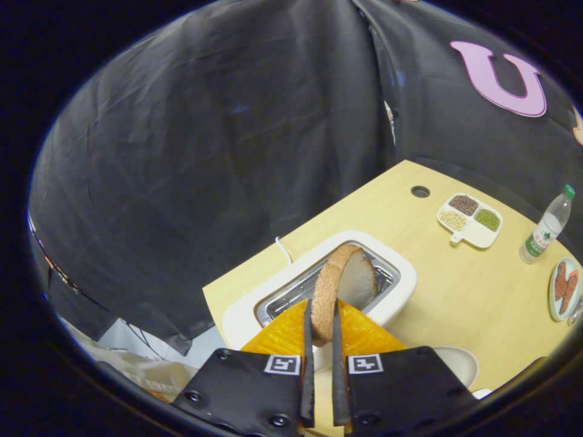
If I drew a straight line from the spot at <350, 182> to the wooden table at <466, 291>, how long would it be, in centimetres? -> Roughly 57.6 centimeters.
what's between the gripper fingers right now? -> a slice of bread
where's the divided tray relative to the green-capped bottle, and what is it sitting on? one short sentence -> The divided tray is on the table, to the left of the bottle.
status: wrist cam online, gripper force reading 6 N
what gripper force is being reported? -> 6 N
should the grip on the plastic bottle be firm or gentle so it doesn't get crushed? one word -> gentle
